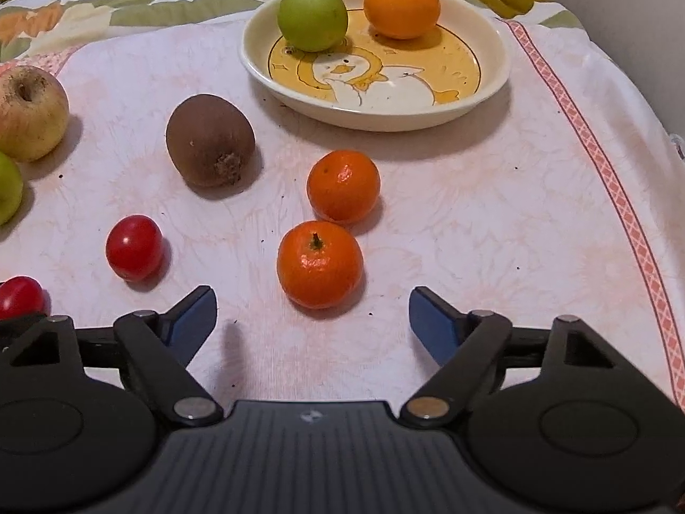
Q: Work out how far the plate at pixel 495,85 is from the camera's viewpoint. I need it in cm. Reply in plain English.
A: The distance between the lens and the plate at pixel 495,85 is 21.9 cm.
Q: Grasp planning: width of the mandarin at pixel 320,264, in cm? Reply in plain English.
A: The true width of the mandarin at pixel 320,264 is 3.8 cm.
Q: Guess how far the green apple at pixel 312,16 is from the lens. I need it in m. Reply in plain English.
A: The green apple at pixel 312,16 is at a depth of 0.263 m.
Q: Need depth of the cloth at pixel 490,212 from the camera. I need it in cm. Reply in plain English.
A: The distance between the lens and the cloth at pixel 490,212 is 20.6 cm.
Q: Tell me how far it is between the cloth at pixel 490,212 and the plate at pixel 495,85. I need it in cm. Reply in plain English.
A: The Euclidean distance from the cloth at pixel 490,212 to the plate at pixel 495,85 measures 8.0 cm.
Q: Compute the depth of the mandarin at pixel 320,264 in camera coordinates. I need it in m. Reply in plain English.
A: The mandarin at pixel 320,264 has a depth from the camera of 0.163 m.
